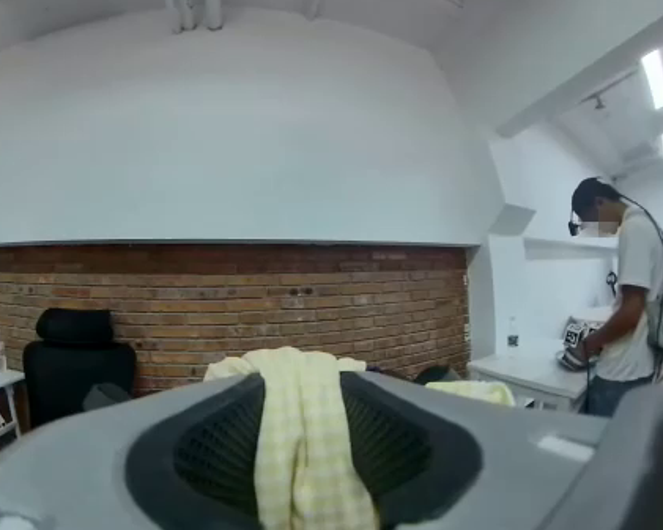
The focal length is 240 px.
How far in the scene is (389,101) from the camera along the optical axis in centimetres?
129.5

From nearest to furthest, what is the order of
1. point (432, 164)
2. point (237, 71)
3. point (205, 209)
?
point (205, 209) → point (237, 71) → point (432, 164)

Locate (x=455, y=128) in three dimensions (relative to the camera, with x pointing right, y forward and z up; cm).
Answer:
(88.7, 145.1, 94.5)

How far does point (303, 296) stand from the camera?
44.31 inches

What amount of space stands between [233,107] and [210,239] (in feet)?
2.257

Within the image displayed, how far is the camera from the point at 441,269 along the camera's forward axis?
4.601 feet

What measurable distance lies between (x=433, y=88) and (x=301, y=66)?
98.9 cm

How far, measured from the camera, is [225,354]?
98.7cm

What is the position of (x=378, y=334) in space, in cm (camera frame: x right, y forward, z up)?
(25.2, 122.6, -36.4)

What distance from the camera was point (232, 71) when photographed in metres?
1.002

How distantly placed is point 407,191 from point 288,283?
79.2 centimetres

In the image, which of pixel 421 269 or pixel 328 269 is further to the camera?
pixel 421 269

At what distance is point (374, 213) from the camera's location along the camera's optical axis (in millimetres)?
1158

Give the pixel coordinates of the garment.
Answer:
(314, 524)

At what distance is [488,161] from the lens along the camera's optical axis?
1251mm

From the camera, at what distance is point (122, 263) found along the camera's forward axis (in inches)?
34.03

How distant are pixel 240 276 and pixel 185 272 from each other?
25.9 cm

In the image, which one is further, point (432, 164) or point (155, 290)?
point (432, 164)
